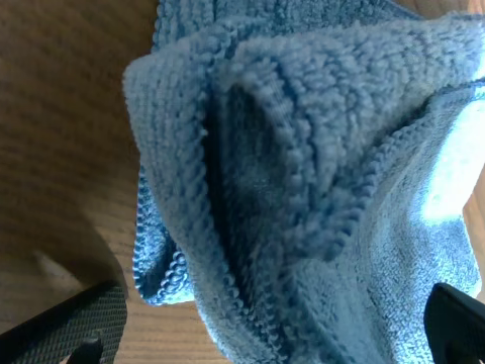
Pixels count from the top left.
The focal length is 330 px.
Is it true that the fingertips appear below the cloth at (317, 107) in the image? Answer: yes
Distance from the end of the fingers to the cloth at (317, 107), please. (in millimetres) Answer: roughly 65 millimetres
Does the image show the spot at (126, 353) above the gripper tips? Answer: no
